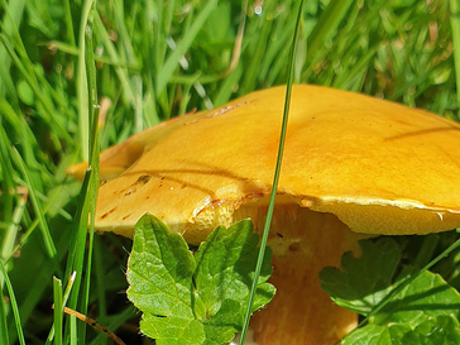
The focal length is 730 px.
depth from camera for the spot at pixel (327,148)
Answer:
14.6cm.
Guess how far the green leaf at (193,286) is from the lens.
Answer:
14.9cm.
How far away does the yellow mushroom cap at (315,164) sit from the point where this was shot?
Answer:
14.2cm.
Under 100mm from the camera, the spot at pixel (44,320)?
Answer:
No.
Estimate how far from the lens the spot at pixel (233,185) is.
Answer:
14.2cm.
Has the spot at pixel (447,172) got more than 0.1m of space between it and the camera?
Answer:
Yes.
